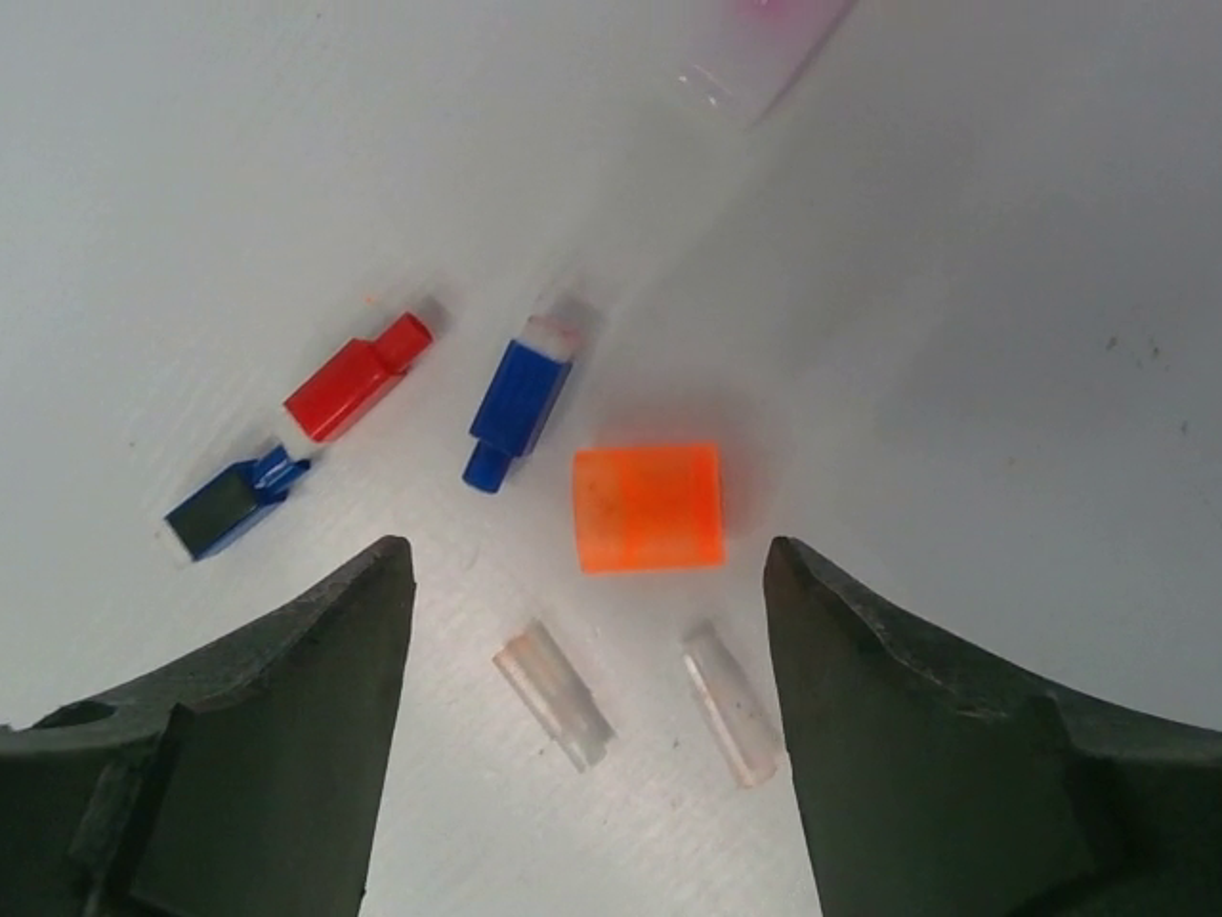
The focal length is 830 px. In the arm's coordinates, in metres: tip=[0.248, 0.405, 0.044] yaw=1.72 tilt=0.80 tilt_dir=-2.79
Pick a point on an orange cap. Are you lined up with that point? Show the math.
Orange cap: at (650, 486)
Going straight down, the gripper lands at: (613, 527)
Offset right in the image ≈ 0.007 m
Offset up in the image ≈ 0.009 m
Image right, in the arm's axes = (cos(yaw), sin(yaw)) = (cos(1.72), sin(1.72)) = (-0.149, 0.989)
Image up, in the arm's axes = (-sin(yaw), cos(yaw)) = (-0.989, -0.149)
Move = offset right * image right + offset up * image up = 0.007 * (-0.149, 0.989) + 0.009 * (-0.989, -0.149) = (-0.010, 0.006) m
Goal = tip + move = (0.248, 0.405) + (-0.010, 0.006) = (0.238, 0.411) m
Length of the move = sqrt((-0.010)^2 + 0.006^2) = 0.012 m
Lined up (within 0.02 m)? 0.012 < 0.02, so yes
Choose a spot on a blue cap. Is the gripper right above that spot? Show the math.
Blue cap: at (487, 463)
Going straight down, the gripper lands at: (613, 527)
Offset right in the image ≈ -0.028 m
Offset up in the image ≈ 0.012 m
Image right, in the arm's axes = (cos(yaw), sin(yaw)) = (cos(1.72), sin(1.72)) = (-0.149, 0.989)
Image up, in the arm's axes = (-sin(yaw), cos(yaw)) = (-0.989, -0.149)
Move = offset right * image right + offset up * image up = -0.028 * (-0.149, 0.989) + 0.012 * (-0.989, -0.149) = (-0.008, -0.029) m
Goal = tip + move = (0.248, 0.405) + (-0.008, -0.029) = (0.240, 0.376) m
Length of the move = sqrt((-0.008)^2 + (-0.029)^2) = 0.030 m
Lined up (within 0.02 m)? 0.030 >= 0.02, so no
